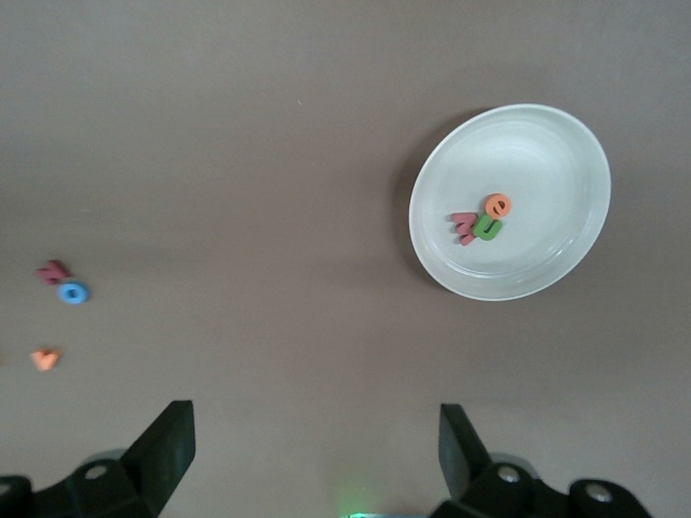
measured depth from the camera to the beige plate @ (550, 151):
40cm
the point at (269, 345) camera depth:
49cm
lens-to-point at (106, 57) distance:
36cm
